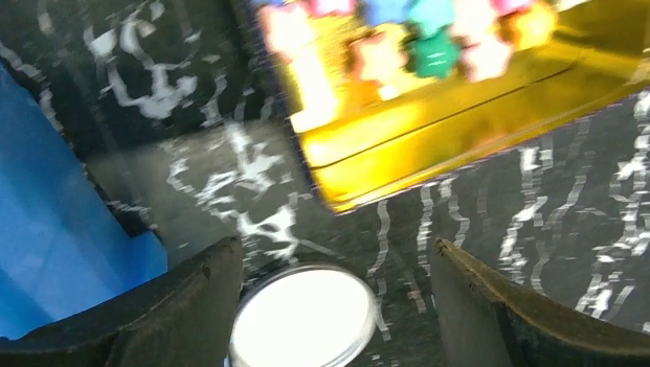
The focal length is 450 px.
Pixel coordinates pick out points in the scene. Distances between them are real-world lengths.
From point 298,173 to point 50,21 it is 0.118 m.
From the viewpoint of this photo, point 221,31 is 0.188 m away.
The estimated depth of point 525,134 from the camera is 0.193 m.
